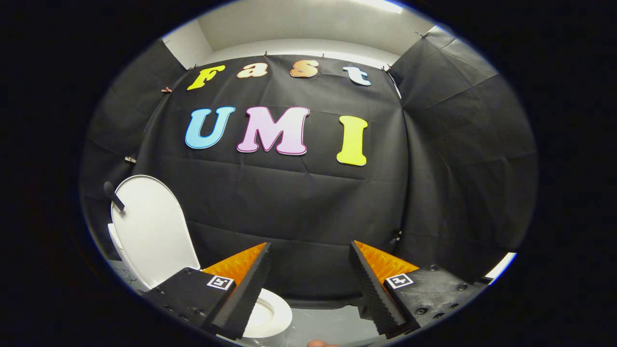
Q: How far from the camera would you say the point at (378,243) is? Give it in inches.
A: 29.1
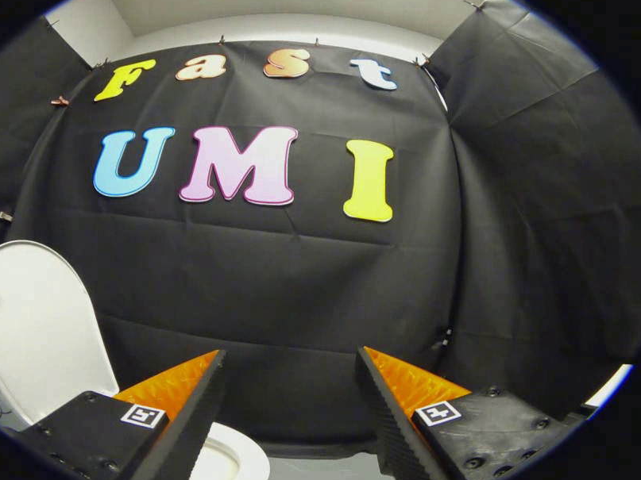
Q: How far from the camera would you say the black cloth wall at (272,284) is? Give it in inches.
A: 27.6
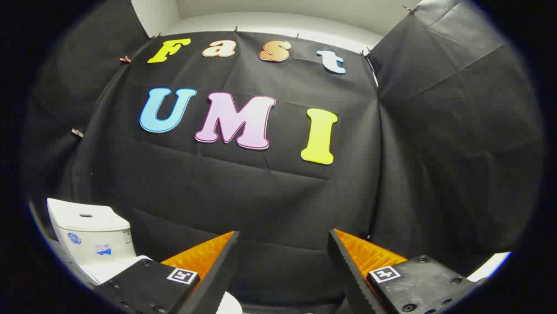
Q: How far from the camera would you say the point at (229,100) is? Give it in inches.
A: 35.7
